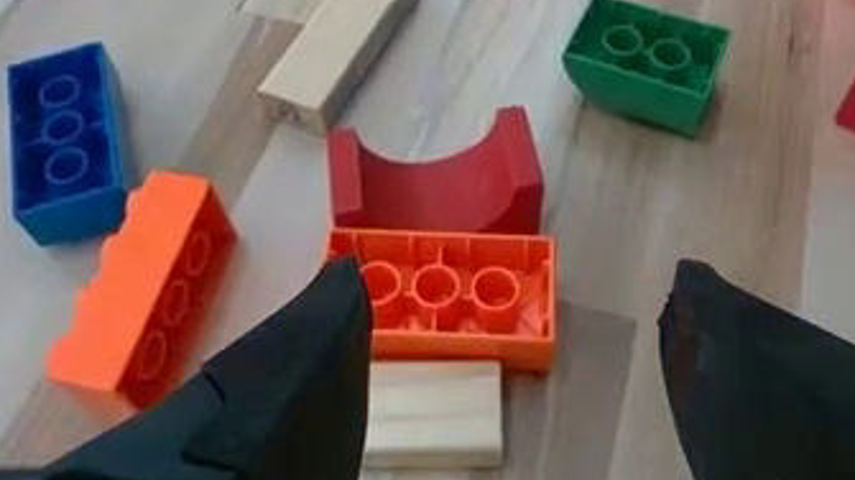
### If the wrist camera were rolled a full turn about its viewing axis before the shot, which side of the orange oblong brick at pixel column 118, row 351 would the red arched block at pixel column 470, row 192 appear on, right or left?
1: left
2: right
2: right

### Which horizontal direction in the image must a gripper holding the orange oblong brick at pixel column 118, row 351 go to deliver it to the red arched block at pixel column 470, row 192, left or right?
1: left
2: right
2: right

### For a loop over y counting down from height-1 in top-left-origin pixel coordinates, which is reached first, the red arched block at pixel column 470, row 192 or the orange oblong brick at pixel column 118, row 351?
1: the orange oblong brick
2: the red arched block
1: the orange oblong brick

